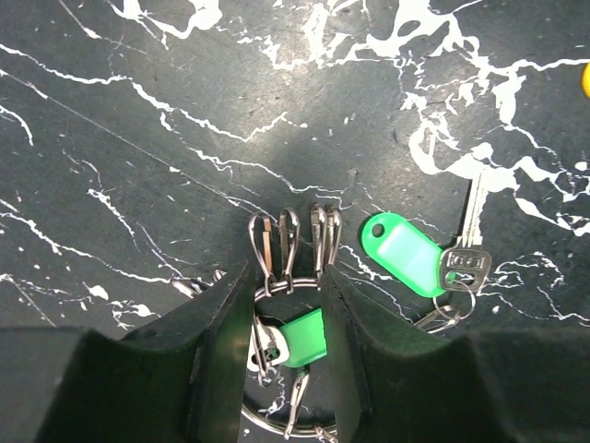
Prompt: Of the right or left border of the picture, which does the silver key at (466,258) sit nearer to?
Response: right

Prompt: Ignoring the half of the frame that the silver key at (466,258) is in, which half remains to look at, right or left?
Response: left

